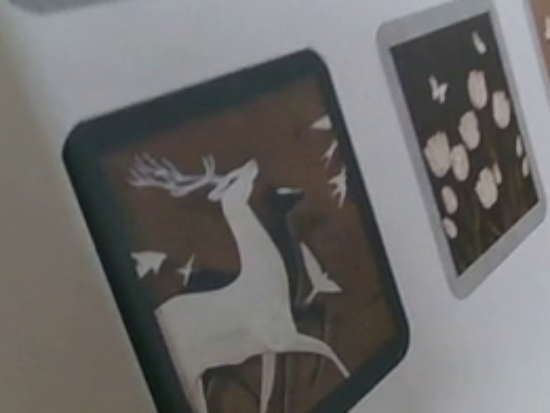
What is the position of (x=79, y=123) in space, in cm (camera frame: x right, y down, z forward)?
(-1.7, -0.7, 6.9)

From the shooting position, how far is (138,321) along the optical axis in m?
0.071

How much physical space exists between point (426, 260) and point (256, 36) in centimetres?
3.8

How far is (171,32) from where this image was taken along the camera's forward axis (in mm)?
79

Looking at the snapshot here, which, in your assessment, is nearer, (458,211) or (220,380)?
(220,380)

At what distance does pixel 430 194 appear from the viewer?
110 mm

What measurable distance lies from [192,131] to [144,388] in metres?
0.025

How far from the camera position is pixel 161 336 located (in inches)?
2.84

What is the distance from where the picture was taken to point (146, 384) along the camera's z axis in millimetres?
71

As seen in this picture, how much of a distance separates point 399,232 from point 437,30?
34 mm

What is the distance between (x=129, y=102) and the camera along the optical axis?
74mm

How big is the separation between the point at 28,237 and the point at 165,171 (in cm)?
1.4

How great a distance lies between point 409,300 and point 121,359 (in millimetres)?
43

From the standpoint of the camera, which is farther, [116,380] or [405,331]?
[405,331]

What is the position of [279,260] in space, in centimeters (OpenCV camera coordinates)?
(0.0, 0.6, 8.5)

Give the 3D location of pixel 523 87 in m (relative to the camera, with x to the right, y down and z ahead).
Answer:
(0.042, -0.020, 0.138)

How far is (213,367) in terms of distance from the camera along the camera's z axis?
0.250ft

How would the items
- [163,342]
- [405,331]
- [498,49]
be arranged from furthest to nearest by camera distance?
[498,49] > [405,331] > [163,342]

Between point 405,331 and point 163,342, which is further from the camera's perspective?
point 405,331

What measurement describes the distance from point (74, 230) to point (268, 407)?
0.087 feet

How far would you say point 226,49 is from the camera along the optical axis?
8.4cm

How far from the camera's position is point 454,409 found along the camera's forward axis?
0.348ft

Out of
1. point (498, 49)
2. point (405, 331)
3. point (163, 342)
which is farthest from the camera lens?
point (498, 49)
